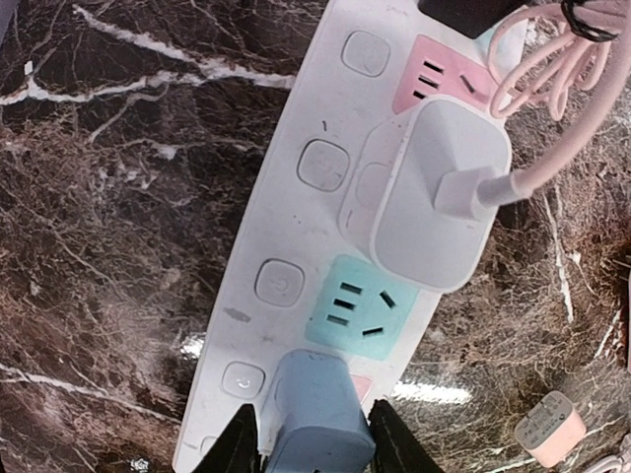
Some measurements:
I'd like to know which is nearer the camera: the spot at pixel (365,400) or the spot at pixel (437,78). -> The spot at pixel (437,78).
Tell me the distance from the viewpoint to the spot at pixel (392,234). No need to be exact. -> 80mm.
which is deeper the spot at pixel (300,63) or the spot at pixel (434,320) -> The spot at pixel (434,320).
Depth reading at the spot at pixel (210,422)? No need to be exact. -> 118mm.
